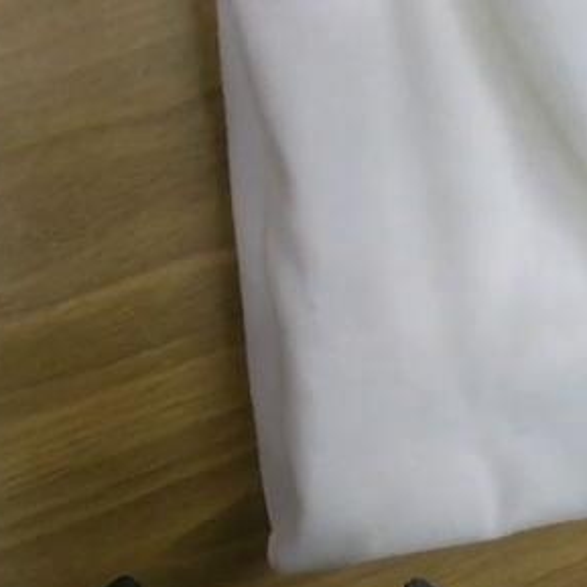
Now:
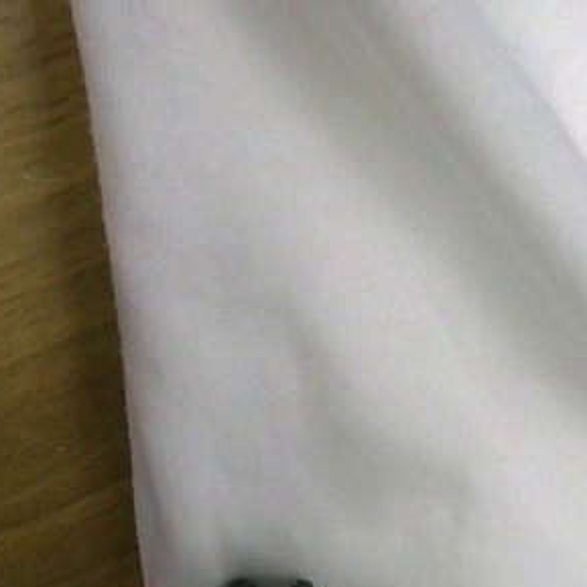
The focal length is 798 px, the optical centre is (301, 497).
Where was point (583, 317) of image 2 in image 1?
[568, 160]
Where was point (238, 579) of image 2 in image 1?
moved
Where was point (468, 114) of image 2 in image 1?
out of view
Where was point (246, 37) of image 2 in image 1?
out of view
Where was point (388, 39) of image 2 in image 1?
out of view
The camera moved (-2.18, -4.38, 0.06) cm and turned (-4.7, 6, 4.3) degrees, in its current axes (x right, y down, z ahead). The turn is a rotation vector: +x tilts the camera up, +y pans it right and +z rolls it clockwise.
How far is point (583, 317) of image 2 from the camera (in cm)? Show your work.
Match in image 1: (568, 160)
Lens distortion: small
Corrected for the turn = (568, 160) rotated by (4.7, -6, -4.3) degrees = (458, 74)
Disparity in y = 74 - 317 = -243 px
Pixels from centre = 74 - 497 = -423 px
Depth = (focal length * move down - pixels from centre * move ahead) / disparity = (798 * (-4.38) - (-423) * 0.06) / (-243) = (-3495.24 - (-25.38)) / (-243) = -3469.86 / (-243) = 14.3 cm
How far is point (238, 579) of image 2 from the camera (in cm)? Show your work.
Match in image 1: it moved, so can't triangulate
Depth by eye ~ 14.4 cm
